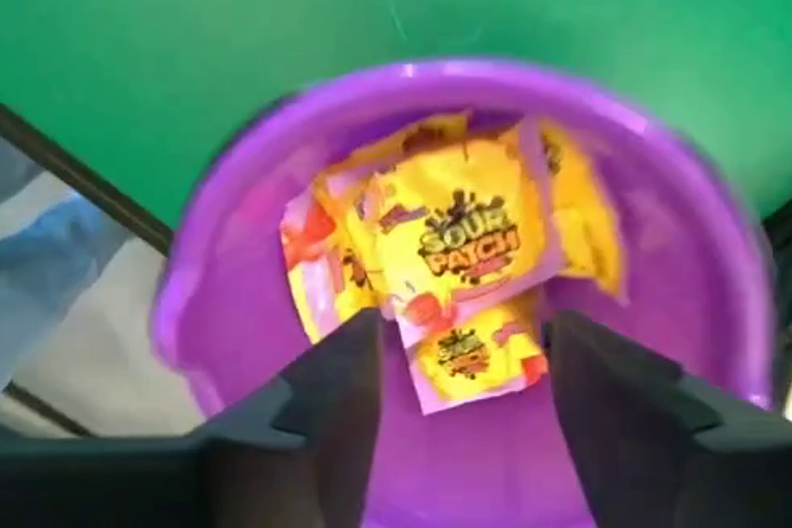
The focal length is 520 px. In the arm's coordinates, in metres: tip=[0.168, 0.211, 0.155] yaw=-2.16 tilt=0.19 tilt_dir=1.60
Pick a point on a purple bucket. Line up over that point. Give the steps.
Purple bucket: at (704, 255)
Spot straight below the gripper: (492, 171)
Gap right in the image: about 0.057 m
Gap up in the image: about 0.002 m
Image right, in the arm's axes = (cos(yaw), sin(yaw)) = (cos(-2.16), sin(-2.16)) = (-0.556, -0.831)
Image up, in the arm's axes = (-sin(yaw), cos(yaw)) = (0.831, -0.556)
Move = gap right * image right + gap up * image up = 0.057 * (-0.556, -0.831) + 0.002 * (0.831, -0.556) = (-0.030, -0.048) m
Target = tip + move = (0.168, 0.211) + (-0.030, -0.048) = (0.138, 0.163) m
Distance to move = sqrt((-0.030)^2 + (-0.048)^2) = 0.057 m
Lined up already (within 0.02 m)? 0.057 >= 0.02, so no
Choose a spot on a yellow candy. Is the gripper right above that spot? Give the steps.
Yellow candy: at (451, 271)
Spot straight below the gripper: (492, 171)
Gap right in the image: about -0.014 m
Gap up in the image: about -0.039 m
Image right, in the arm's axes = (cos(yaw), sin(yaw)) = (cos(-2.16), sin(-2.16)) = (-0.556, -0.831)
Image up, in the arm's axes = (-sin(yaw), cos(yaw)) = (0.831, -0.556)
Move = gap right * image right + gap up * image up = -0.014 * (-0.556, -0.831) + (-0.039) * (0.831, -0.556) = (-0.025, 0.033) m
Target = tip + move = (0.168, 0.211) + (-0.025, 0.033) = (0.143, 0.244) m
Distance to move = sqrt((-0.025)^2 + 0.033^2) = 0.041 m
Lined up (within 0.02 m)? 0.041 >= 0.02, so no
